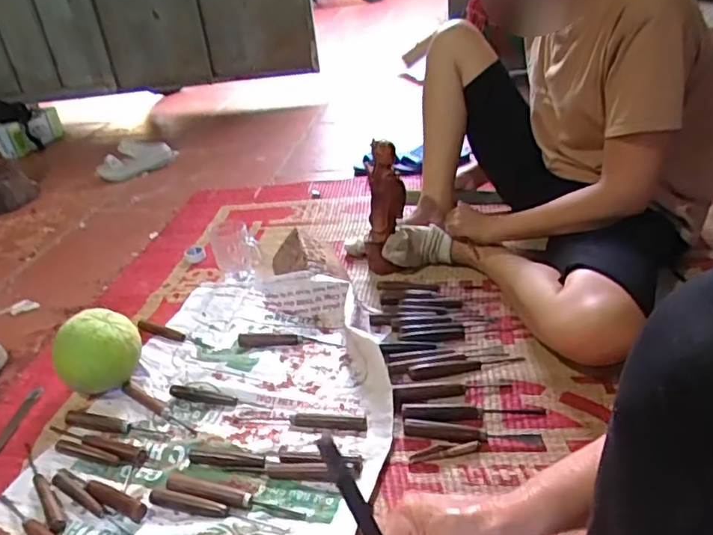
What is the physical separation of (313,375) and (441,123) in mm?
683

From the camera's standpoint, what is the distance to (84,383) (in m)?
0.838

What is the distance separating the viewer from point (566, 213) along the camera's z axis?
3.097 ft

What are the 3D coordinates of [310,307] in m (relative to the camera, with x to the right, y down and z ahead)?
(-0.083, 0.071, 1.015)

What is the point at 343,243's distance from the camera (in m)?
1.229

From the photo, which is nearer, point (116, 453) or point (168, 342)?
point (116, 453)

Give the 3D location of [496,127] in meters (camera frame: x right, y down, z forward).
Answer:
(0.266, -0.269, 1.131)

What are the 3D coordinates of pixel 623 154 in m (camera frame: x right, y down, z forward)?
(0.376, -0.160, 0.850)

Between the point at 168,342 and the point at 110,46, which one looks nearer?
the point at 168,342

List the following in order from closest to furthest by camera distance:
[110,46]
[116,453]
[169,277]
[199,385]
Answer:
[116,453]
[199,385]
[169,277]
[110,46]

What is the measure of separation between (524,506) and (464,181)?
95.1cm

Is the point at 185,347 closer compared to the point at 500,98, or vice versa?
the point at 185,347

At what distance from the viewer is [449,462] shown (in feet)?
2.363

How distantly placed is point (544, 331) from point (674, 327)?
593mm

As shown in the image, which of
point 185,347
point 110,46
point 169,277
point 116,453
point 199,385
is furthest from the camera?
point 110,46

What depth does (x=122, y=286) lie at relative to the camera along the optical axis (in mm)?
1158

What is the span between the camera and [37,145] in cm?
201.1

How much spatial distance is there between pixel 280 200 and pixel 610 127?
81.3cm

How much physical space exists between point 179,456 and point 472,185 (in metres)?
0.842

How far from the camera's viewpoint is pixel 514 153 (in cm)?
118.4

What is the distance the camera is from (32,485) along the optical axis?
2.384 ft

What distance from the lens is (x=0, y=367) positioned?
3.081 ft

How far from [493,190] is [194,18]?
1361 millimetres
